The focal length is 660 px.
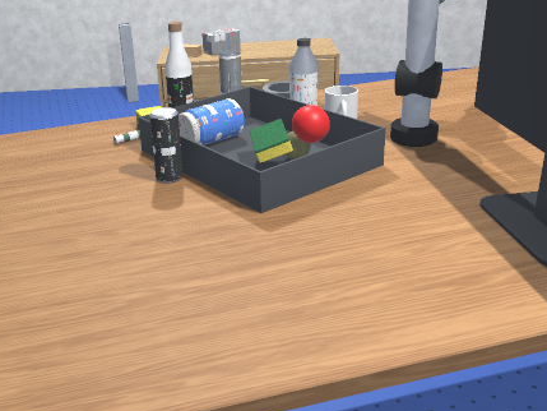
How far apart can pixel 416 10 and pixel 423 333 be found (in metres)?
0.679

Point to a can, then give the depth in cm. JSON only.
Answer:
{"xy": [230, 70], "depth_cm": 158.2}

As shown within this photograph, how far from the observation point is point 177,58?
4.762ft

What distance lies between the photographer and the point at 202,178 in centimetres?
122.7

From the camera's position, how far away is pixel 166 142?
119.1 cm

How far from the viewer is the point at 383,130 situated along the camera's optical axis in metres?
1.251

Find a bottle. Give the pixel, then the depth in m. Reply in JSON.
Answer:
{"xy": [177, 69], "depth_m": 1.456}

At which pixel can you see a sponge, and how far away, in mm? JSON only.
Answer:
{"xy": [270, 141], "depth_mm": 1232}

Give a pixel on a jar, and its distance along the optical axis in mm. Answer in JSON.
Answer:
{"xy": [212, 121], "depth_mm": 1353}

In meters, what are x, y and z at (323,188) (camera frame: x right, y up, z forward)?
(0.086, 0.031, 1.195)

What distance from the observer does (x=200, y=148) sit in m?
1.198

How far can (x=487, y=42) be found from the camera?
1.214 metres

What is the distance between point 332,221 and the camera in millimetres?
1085

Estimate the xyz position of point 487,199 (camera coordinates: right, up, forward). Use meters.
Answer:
(0.344, 0.009, 1.125)

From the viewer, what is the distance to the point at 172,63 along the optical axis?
1.454 m
